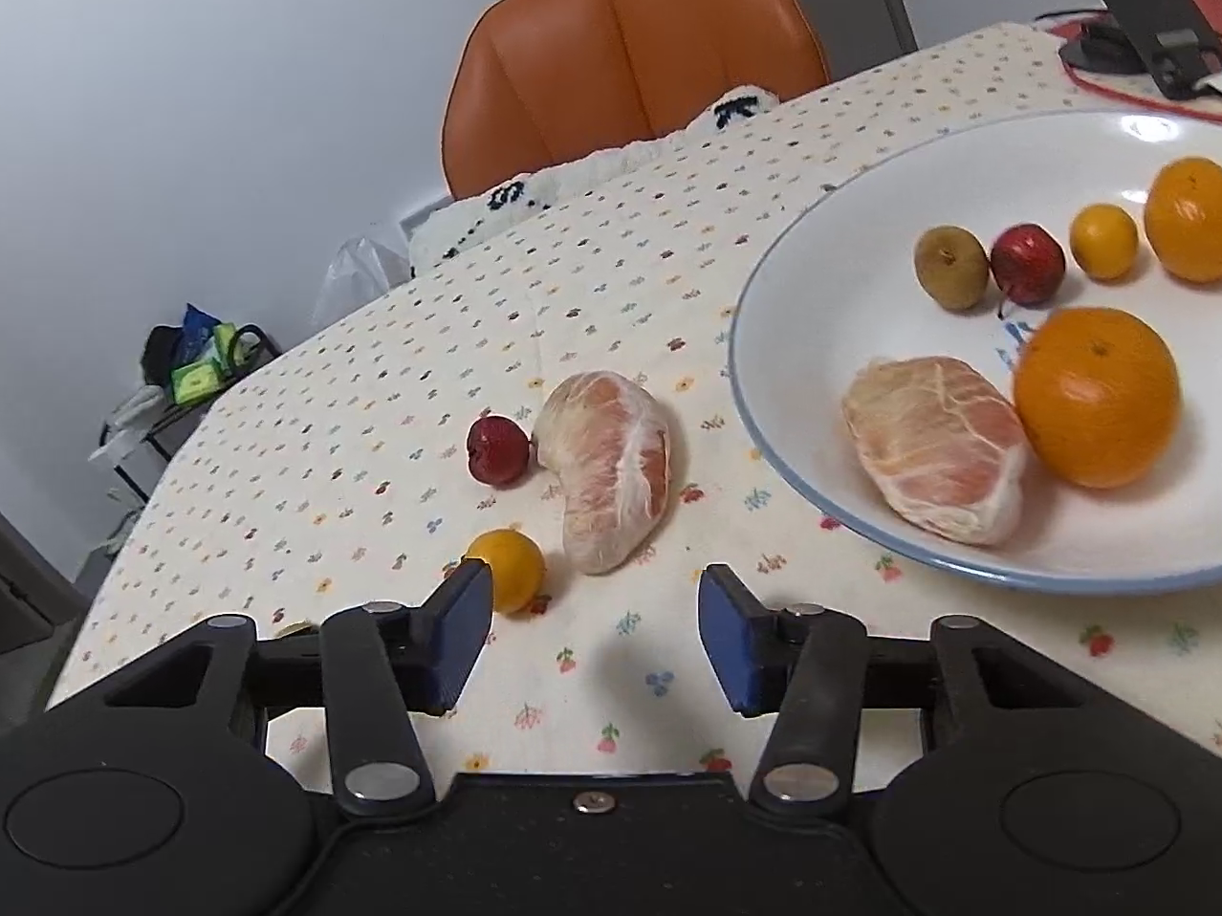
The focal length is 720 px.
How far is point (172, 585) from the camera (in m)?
0.331
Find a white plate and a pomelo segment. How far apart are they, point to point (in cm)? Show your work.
White plate: at (794, 253), depth ~ 22.5 cm
Pomelo segment: at (609, 483), depth ~ 21.3 cm
Offset in the image plane ~ 9.5 cm
Depth offset = 22.5 - 21.3 = 1.2 cm
Total distance = sqrt(offset in the image plane**2 + depth offset**2) = sqrt(9.5**2 + 1.2**2) = 9.6 cm
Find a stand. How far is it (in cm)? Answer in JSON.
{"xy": [1107, 52], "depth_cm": 30.5}
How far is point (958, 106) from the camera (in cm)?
34.1
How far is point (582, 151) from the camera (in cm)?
80.9
